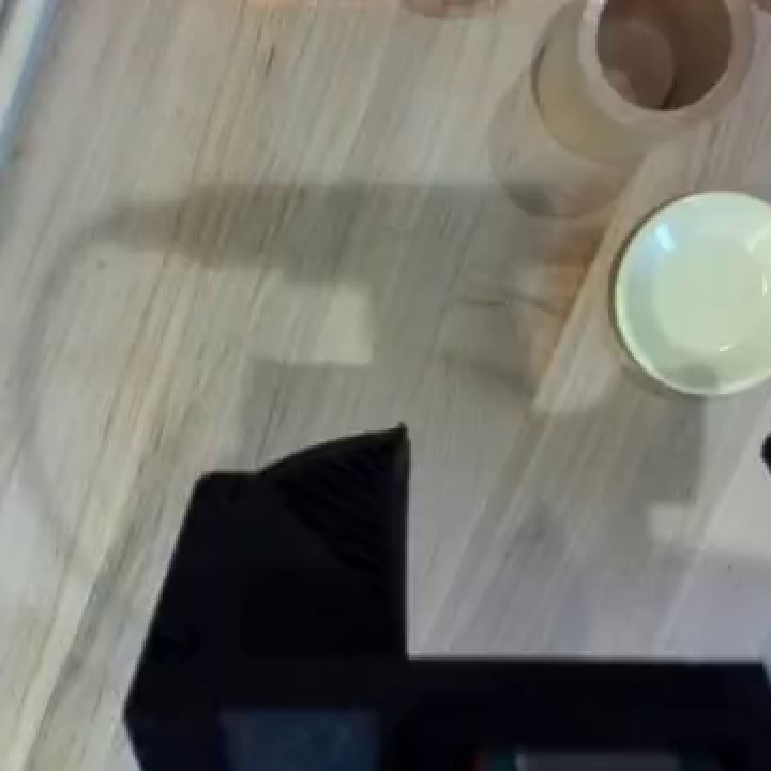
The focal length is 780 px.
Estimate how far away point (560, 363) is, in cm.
31.7
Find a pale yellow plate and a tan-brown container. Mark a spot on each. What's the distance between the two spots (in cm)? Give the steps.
Pale yellow plate: pixel (718, 294), depth ≈ 31.3 cm
Tan-brown container: pixel (635, 78), depth ≈ 30.0 cm
Offset in the image plane ≈ 9.0 cm
Depth offset = 31.3 − 30.0 = 1.3 cm
Distance = √(offset in the image plane² + depth offset²) = √(9.0² + 1.3²) = 9.1 cm
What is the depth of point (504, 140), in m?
0.30
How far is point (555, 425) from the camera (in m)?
0.32
